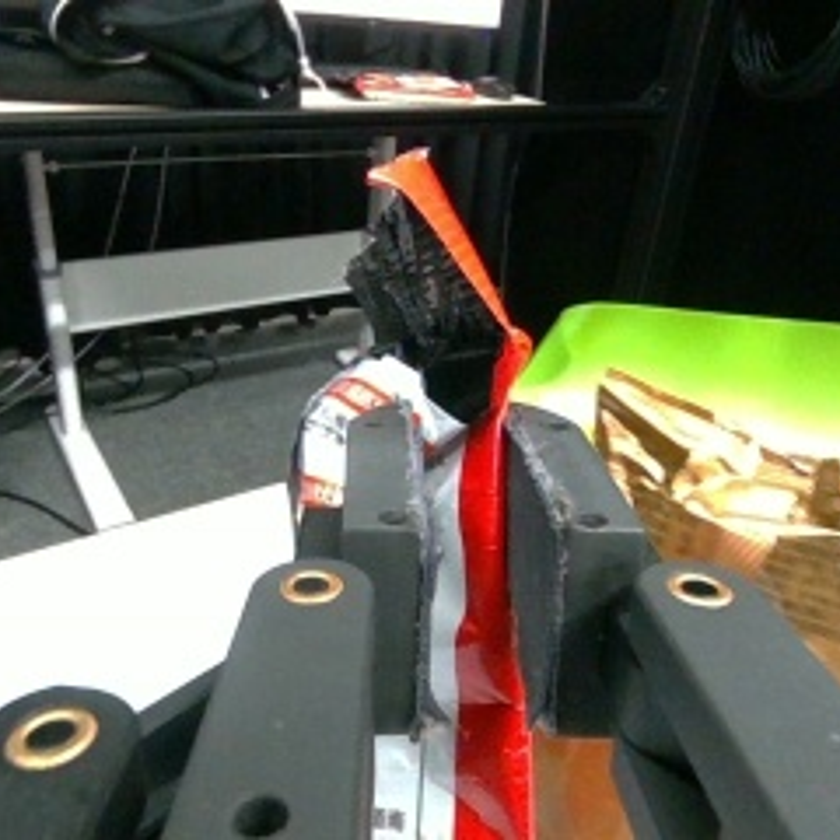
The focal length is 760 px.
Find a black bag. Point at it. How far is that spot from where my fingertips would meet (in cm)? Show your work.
Where the fingertips would meet: at (456, 470), depth: about 11.4 cm
Black bag: at (218, 43), depth: about 100.2 cm
Forward = object depth - fingertip depth = 100.2 - 11.4 = 88.8 cm
Right of the fingertips: about -23.9 cm
Down from the fingertips: about -50.7 cm
Straight-line distance = sqrt(forward^2 + right^2 + down^2) = sqrt(88.8^2 + (-23.9)^2 + (-50.7)^2) = 105.0 cm
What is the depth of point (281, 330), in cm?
216.9
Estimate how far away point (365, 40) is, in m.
1.625
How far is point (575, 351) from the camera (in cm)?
24.6
